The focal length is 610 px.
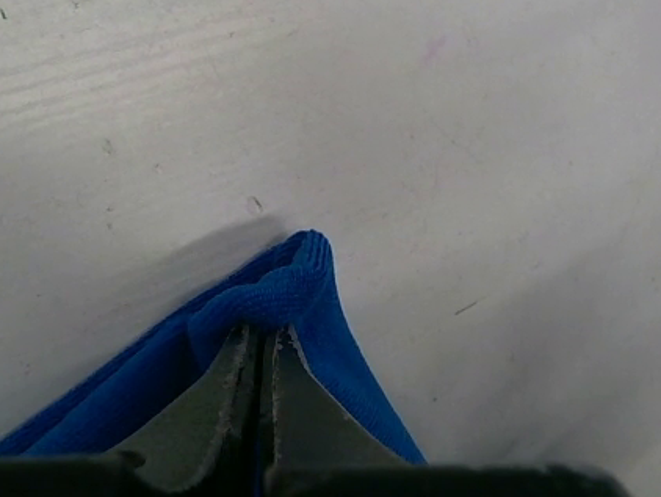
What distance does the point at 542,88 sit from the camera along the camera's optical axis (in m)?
0.210

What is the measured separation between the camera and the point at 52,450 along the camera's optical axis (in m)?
0.143

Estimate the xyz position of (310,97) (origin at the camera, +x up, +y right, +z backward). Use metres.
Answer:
(0.042, -0.006, -0.169)

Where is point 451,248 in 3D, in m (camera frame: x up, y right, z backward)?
(0.000, 0.039, -0.199)

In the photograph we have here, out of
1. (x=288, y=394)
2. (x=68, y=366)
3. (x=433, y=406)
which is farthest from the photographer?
(x=433, y=406)

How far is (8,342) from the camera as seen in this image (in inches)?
5.49

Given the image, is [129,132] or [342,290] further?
[342,290]

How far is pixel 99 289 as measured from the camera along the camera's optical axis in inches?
5.82

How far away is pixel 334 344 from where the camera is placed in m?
0.176

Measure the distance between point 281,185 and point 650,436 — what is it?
19.9 cm

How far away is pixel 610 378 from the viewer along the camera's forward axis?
0.245m

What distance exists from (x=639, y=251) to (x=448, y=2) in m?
0.128

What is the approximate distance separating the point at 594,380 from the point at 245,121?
170 millimetres

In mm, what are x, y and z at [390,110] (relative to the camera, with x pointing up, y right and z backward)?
(41, 18, -182)

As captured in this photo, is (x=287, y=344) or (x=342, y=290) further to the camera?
(x=342, y=290)

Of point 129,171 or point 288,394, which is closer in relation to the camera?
point 288,394

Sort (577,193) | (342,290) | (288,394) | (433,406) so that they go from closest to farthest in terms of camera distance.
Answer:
(288,394) < (342,290) < (433,406) < (577,193)

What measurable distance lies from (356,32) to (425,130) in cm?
3.7

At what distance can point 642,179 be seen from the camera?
0.789 feet

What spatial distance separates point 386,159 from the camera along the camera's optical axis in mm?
183

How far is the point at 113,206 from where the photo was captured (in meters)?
0.147

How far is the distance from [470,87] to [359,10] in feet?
0.150

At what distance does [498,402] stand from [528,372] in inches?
0.63
